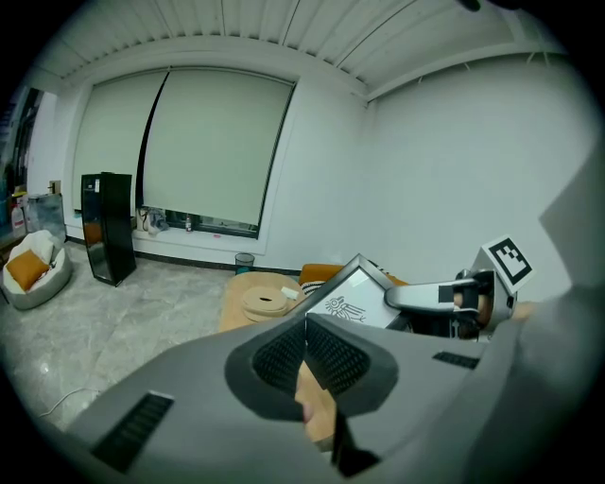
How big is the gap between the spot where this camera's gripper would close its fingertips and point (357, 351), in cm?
5.4

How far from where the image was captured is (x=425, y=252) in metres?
0.901

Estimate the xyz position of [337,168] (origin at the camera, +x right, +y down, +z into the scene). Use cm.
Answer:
(43.5, -91.5, 163.0)

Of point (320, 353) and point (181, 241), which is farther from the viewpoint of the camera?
point (181, 241)

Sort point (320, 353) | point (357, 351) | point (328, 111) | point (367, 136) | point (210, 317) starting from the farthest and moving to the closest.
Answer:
point (367, 136) → point (328, 111) → point (210, 317) → point (320, 353) → point (357, 351)

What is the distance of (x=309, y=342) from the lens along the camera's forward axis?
0.320 ft

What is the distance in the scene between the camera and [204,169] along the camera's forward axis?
1363 millimetres

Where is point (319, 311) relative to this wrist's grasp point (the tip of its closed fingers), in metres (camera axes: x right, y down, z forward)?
(0.015, 0.043, 0.078)

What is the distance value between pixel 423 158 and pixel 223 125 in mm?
2076

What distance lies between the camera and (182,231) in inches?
59.65

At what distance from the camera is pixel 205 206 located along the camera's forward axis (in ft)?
4.922

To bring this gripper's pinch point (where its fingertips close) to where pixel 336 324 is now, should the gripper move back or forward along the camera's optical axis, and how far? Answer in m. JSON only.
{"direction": "back", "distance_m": 0.025}

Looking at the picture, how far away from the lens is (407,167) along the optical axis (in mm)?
1056

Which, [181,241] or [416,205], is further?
[181,241]

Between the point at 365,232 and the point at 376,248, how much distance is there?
236 mm

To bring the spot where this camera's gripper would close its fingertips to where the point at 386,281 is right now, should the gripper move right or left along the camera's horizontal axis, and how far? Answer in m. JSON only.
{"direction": "right", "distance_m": 0.104}

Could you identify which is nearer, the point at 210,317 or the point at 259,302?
the point at 259,302

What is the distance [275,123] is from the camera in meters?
1.393

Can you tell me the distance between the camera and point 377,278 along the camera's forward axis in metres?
0.180

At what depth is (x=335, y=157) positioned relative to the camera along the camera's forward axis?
1.579 meters

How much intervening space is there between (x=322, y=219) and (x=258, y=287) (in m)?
1.274

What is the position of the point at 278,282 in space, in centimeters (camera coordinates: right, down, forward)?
(-17.3, 28.2, 98.5)

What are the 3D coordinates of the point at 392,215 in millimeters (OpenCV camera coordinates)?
(843, -257, 1200)

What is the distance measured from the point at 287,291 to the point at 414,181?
4.468 ft

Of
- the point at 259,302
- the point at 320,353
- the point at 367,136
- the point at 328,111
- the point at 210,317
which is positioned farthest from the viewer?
the point at 367,136

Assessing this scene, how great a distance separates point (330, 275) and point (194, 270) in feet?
5.135

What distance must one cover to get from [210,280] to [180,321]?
0.623 meters
